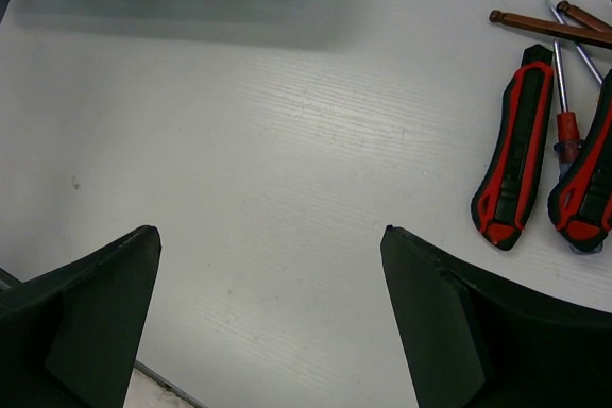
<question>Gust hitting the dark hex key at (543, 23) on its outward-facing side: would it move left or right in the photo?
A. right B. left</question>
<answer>B</answer>
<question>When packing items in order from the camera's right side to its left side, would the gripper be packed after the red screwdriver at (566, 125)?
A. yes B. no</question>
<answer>A</answer>
